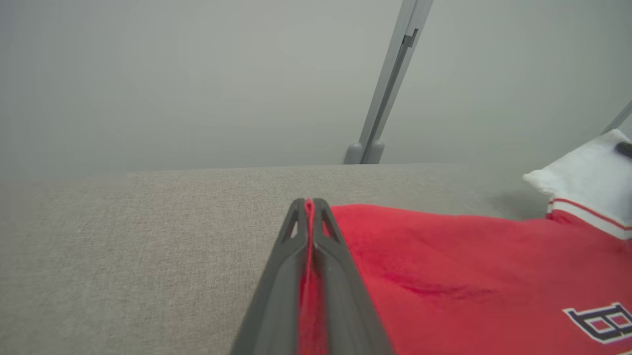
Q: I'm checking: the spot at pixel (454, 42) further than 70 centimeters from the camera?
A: no
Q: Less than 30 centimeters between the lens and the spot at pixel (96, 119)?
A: no
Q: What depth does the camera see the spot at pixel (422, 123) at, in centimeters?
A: 64.7 centimeters
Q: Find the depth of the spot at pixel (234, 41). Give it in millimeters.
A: 406 millimeters
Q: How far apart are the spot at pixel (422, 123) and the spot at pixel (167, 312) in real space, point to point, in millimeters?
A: 676 millimeters
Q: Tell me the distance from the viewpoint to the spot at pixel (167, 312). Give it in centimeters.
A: 14.1 centimeters
